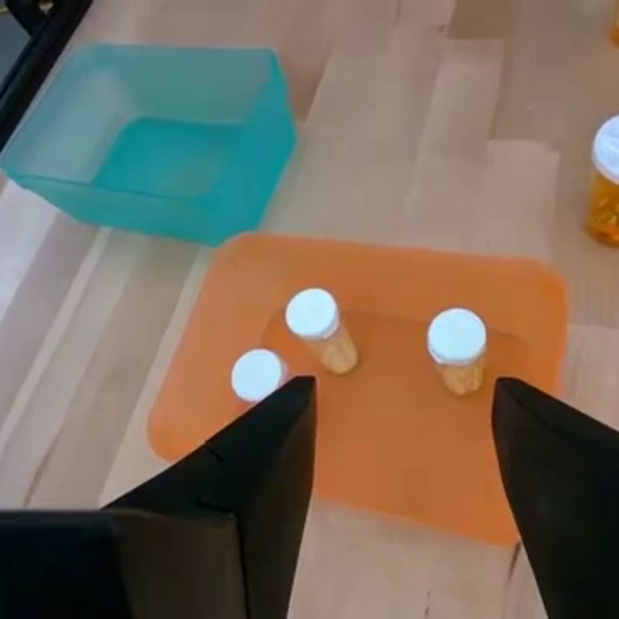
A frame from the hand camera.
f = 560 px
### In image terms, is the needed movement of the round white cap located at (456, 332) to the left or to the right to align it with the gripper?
left

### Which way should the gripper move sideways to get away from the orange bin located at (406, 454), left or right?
left

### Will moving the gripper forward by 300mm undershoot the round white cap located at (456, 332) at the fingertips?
No.

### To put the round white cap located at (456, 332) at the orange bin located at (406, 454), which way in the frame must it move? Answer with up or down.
down

